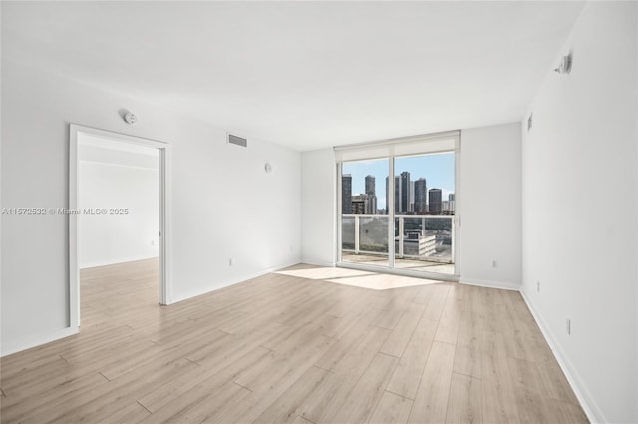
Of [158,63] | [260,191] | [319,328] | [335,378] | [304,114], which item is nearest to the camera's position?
[335,378]

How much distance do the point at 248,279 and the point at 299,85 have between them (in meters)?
3.36

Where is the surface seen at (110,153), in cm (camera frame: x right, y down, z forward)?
(-493, -139, 630)

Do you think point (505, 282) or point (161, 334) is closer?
point (161, 334)

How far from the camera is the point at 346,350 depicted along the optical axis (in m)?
2.41

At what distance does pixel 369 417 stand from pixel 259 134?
424cm

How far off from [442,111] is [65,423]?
15.0ft

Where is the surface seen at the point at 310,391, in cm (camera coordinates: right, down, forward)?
(-6, 125, 186)

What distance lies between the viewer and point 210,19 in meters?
1.84

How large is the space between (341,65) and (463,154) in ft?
9.86

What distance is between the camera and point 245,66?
246 cm

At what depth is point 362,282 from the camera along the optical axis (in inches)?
180

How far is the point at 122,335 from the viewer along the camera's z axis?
2.71 m

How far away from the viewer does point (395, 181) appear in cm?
529

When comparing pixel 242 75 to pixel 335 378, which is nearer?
pixel 335 378

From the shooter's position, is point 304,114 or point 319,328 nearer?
point 319,328

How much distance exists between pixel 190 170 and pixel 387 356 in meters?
3.42

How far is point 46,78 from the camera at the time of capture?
252cm

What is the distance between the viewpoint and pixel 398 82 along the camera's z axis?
9.01ft

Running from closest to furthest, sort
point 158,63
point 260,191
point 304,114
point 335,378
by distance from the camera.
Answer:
point 335,378 < point 158,63 < point 304,114 < point 260,191

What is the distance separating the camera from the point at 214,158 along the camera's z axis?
4184 millimetres

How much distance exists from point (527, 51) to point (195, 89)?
10.4 feet

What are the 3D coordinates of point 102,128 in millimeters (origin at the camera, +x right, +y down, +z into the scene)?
(-2360, -912, 2908)
